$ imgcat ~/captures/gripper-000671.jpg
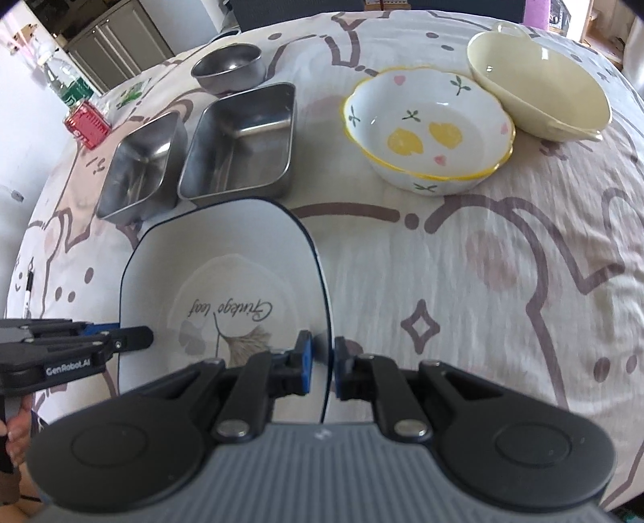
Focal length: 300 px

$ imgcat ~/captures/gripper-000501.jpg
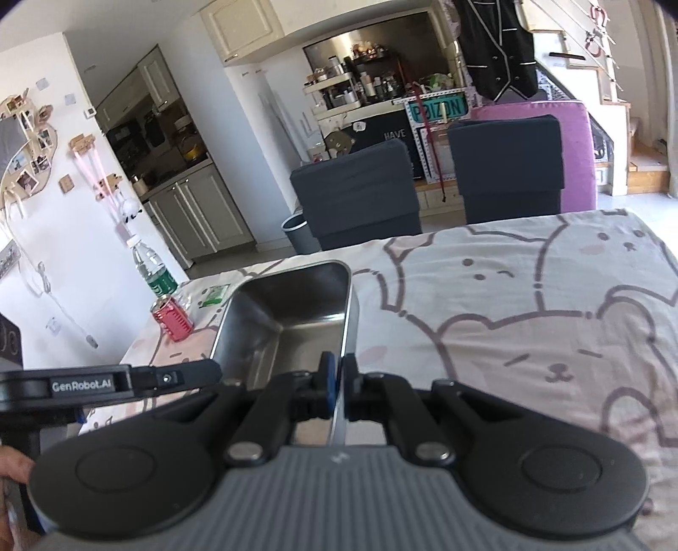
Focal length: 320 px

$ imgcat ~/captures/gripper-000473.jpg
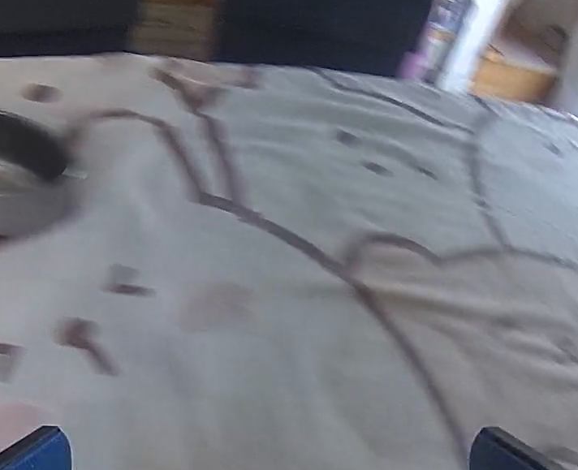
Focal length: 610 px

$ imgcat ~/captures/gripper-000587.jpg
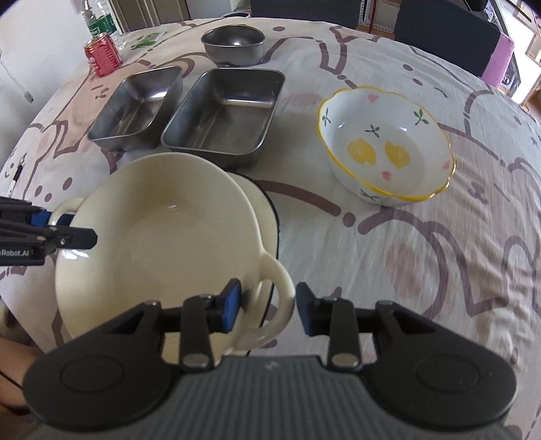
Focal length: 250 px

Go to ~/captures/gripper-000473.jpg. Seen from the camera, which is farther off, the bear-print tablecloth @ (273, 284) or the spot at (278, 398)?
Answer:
the bear-print tablecloth @ (273, 284)
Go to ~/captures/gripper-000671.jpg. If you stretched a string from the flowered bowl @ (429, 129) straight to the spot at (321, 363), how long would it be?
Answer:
24.0 cm
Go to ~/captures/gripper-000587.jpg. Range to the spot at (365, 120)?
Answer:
26.3 cm
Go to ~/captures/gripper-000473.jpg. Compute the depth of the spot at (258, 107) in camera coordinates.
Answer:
52.7 cm
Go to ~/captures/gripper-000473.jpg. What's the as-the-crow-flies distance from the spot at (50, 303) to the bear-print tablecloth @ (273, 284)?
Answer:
13.7 cm
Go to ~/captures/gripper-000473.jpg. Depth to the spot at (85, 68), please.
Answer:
50.5 cm
